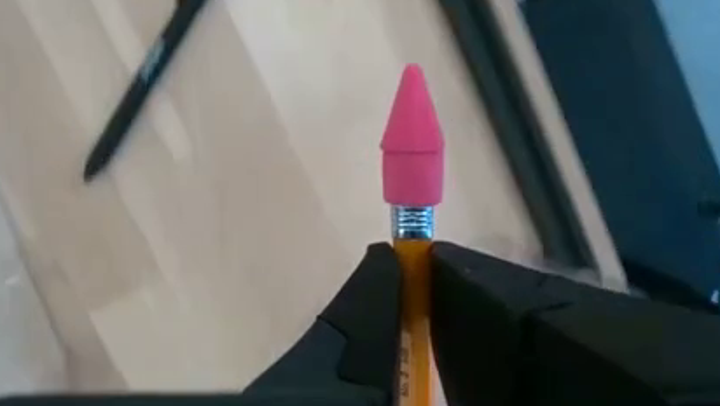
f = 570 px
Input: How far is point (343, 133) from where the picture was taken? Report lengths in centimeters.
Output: About 30.1cm.
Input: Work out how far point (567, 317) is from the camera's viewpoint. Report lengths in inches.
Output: About 2.5in.
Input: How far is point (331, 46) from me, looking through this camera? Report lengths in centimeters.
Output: About 29.3cm.
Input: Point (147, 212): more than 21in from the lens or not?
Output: No.
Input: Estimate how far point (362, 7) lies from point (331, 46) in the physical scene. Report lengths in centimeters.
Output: About 2.6cm.
